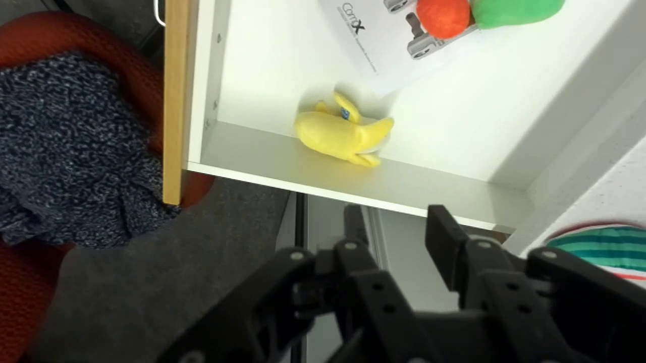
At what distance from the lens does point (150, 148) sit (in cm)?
79.0

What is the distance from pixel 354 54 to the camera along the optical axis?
1.414 feet

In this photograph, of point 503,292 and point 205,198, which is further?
point 205,198

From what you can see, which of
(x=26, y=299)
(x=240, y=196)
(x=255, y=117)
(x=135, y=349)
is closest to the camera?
(x=255, y=117)

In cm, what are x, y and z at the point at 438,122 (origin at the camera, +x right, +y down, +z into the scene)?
(15.3, -8.0, 49.8)

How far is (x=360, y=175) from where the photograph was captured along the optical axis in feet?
1.61

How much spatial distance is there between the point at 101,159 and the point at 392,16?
589mm

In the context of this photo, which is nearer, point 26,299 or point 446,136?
point 446,136

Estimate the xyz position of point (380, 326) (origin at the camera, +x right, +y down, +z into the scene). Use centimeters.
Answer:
(1.2, 3.2, 8.2)

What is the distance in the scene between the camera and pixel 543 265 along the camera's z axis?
0.12 meters

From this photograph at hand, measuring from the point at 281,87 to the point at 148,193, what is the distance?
0.54 m

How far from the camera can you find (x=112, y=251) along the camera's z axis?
1.81 metres

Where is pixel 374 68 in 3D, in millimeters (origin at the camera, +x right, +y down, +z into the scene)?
(59, -136, 442)

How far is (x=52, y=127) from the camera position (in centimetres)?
67.4

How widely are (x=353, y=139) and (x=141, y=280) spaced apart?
188.8cm

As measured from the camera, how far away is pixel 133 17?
1.13 metres

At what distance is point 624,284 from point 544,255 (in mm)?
21

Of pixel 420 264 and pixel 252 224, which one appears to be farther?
pixel 252 224

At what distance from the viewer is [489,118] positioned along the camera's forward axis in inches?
19.43

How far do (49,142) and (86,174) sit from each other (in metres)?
0.08

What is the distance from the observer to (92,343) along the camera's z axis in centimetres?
234.9

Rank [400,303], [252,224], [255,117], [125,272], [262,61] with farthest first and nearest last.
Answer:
[125,272] > [252,224] > [255,117] > [262,61] > [400,303]

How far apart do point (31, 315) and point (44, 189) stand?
1.108 feet
